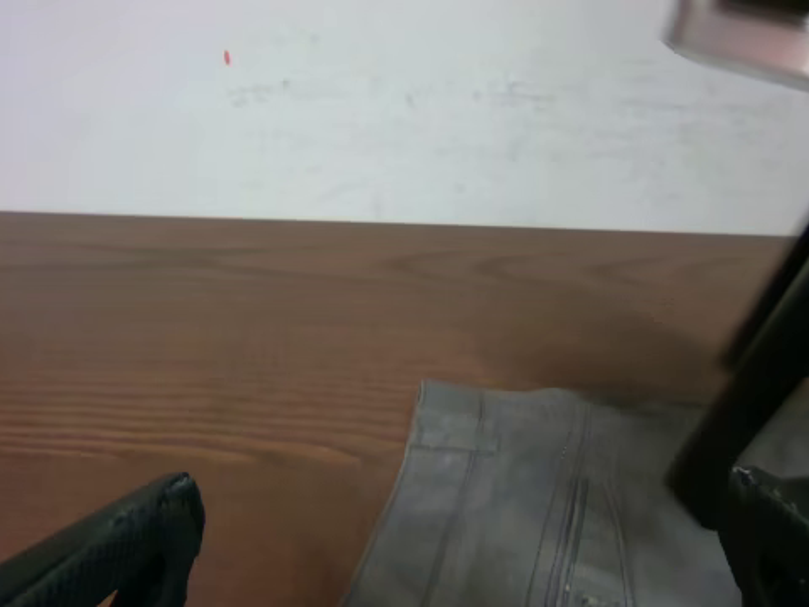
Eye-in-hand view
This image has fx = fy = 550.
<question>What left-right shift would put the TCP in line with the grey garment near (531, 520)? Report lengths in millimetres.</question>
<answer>37 mm to the right</answer>
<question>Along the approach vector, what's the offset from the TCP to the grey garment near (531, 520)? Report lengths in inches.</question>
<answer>about 5.4 in</answer>
